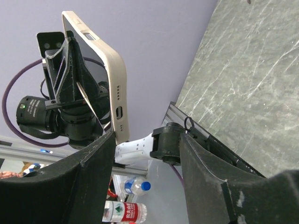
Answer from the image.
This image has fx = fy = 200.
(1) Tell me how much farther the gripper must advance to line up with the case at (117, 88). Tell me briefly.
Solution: 12 mm in the pointing direction.
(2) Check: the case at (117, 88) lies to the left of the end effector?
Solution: Yes.
